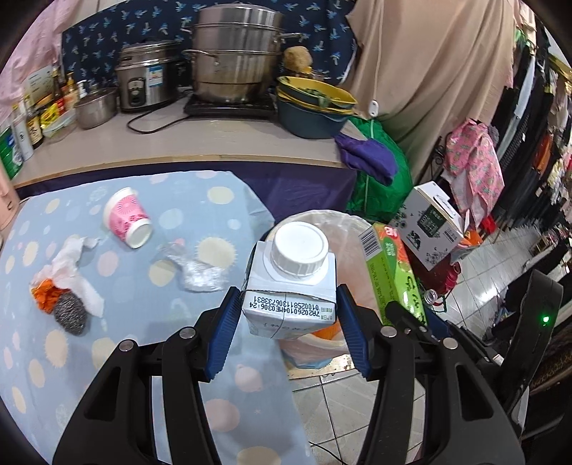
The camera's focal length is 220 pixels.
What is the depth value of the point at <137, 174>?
0.421 metres from the camera.

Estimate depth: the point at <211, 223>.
Approximately 0.369 metres.

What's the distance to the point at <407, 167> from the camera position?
Depth: 0.831 metres.

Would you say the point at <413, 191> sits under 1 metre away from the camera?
Yes

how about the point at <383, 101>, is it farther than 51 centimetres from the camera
Yes

